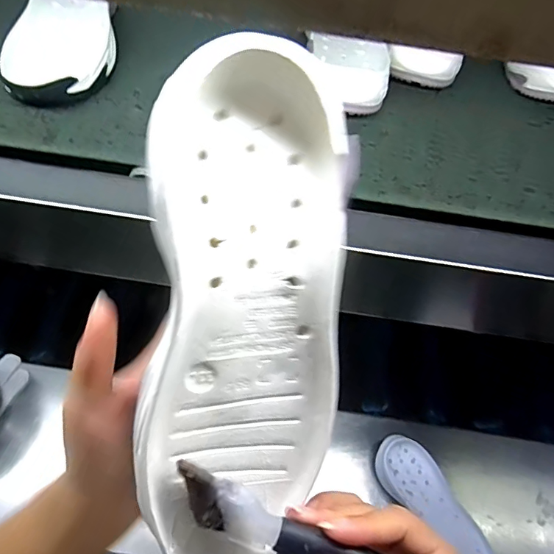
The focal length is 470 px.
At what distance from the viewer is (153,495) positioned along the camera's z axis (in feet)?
0.64

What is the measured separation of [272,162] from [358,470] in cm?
53.2

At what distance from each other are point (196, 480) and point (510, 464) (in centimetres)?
58.9

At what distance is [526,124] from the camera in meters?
0.45

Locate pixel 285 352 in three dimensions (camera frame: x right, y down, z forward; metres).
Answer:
(0.004, 0.036, 0.218)

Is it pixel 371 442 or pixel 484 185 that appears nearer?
pixel 484 185

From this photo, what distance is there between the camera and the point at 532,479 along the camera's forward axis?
636 millimetres

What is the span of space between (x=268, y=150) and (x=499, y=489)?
623 mm

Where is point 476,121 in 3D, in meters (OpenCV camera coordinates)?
(0.182, -0.142, 0.444)

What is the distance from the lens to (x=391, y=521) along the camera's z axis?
207 mm

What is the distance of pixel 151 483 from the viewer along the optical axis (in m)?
0.19

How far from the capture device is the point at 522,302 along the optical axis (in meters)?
0.67

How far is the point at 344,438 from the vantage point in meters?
0.66

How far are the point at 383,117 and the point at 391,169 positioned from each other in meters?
0.06

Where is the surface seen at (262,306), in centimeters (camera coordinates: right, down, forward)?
(-0.7, 1.3, 21.0)

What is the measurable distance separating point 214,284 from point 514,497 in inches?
24.56

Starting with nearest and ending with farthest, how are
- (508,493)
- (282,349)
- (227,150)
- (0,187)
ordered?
1. (227,150)
2. (282,349)
3. (0,187)
4. (508,493)

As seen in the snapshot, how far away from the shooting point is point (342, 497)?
0.24 metres

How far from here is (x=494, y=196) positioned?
0.39m

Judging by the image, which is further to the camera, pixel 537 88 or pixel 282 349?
pixel 537 88

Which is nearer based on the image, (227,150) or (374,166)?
(227,150)

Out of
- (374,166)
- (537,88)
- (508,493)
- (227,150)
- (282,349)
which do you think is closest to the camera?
(227,150)

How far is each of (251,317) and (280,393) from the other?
0.135ft
